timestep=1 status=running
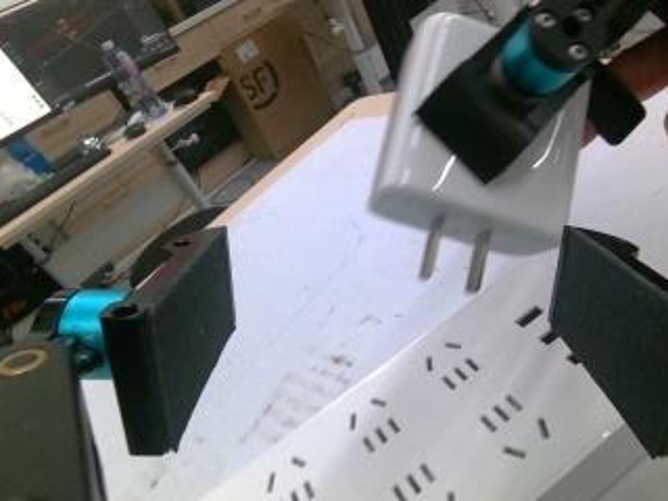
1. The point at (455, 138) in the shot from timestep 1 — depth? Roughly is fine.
Maybe 10 cm.
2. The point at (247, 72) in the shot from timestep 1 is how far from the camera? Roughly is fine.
Roughly 242 cm from the viewpoint.
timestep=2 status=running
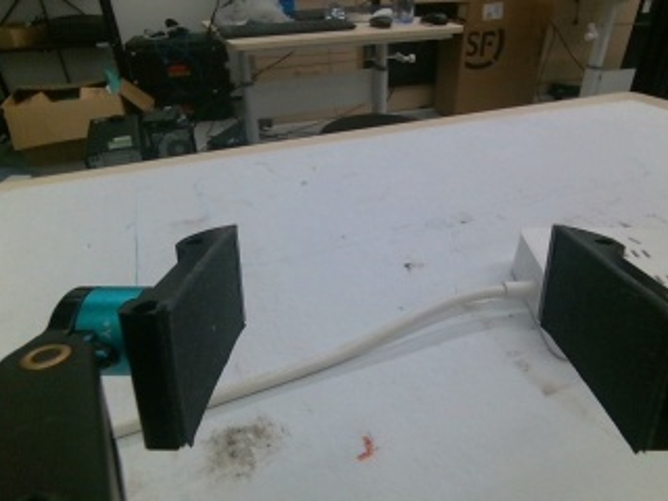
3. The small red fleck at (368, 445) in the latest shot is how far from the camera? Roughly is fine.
19 cm or so.
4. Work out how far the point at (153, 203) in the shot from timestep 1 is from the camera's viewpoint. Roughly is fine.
Close to 194 cm.
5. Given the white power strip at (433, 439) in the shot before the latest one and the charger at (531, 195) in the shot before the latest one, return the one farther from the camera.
The white power strip is deeper.
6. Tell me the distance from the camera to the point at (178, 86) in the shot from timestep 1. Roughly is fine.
About 251 cm.
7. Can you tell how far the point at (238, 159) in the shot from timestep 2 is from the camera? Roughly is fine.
About 47 cm.
